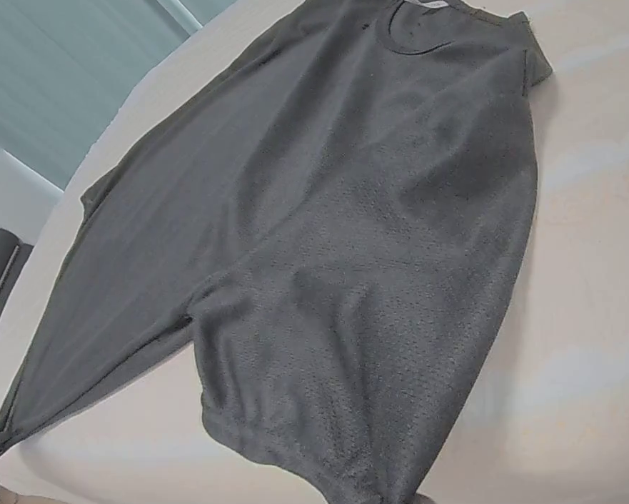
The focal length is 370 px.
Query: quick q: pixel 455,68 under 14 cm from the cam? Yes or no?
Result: no
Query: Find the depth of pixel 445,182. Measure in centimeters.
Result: Measured from the camera, pixel 445,182 is 14.2 cm away.
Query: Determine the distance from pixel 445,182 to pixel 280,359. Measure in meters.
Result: The distance of pixel 445,182 from pixel 280,359 is about 0.097 m.
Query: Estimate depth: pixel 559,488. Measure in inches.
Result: Pixel 559,488 lies at roughly 3.6 in from the camera.
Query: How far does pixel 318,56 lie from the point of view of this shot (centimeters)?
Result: Pixel 318,56 lies at roughly 28.9 cm from the camera.
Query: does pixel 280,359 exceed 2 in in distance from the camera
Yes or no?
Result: yes
